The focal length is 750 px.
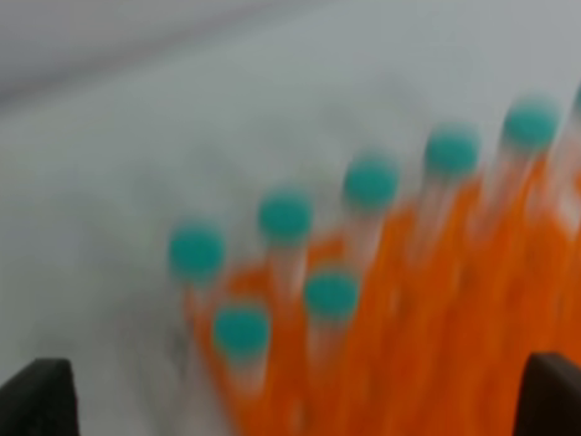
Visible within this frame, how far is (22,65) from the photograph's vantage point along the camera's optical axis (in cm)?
40.7

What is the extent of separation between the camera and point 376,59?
1.420ft

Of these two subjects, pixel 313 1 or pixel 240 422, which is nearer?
pixel 240 422

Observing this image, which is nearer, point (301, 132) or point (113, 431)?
point (113, 431)

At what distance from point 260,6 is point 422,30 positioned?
0.10 metres

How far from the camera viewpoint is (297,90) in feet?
1.37

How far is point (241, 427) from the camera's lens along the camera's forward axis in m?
0.31

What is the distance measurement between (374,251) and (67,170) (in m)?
0.16

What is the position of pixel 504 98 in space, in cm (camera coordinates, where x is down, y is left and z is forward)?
(-6.5, -11.7, 41.7)

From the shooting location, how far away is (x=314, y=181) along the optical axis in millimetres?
382

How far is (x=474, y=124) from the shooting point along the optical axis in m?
0.41

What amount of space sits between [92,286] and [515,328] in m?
0.19

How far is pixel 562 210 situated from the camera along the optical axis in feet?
1.23

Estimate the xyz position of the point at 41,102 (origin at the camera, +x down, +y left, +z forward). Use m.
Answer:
(-0.063, 0.135, 0.409)

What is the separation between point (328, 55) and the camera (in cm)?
43.4

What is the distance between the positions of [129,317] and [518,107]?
23.5 cm

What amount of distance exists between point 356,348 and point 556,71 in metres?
0.21

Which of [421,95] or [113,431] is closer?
[113,431]

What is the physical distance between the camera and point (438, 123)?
0.41 m

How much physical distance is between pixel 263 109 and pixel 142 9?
8.5 cm

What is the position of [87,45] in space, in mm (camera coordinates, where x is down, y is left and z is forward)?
(-94, 111, 413)
